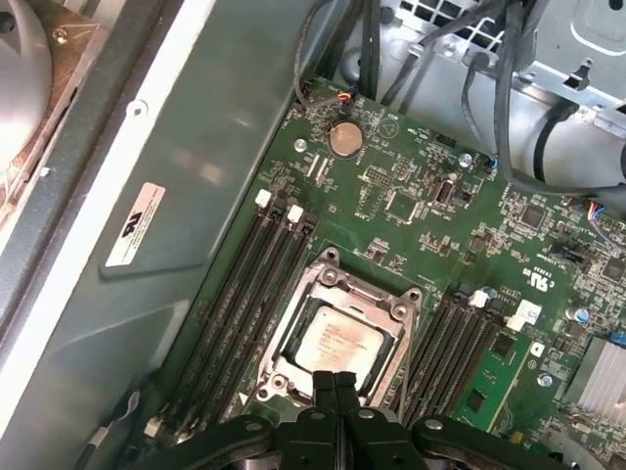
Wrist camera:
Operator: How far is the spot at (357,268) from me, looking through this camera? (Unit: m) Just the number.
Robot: 0.236
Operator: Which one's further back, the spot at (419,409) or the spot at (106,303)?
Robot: spot at (419,409)
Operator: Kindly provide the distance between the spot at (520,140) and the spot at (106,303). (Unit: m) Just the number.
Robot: 0.250
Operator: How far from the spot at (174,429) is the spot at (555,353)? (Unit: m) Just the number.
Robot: 0.231
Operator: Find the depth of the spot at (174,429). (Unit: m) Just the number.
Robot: 0.225
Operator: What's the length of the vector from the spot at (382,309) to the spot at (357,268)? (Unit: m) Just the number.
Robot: 0.029
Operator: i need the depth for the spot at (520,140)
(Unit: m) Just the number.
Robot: 0.247
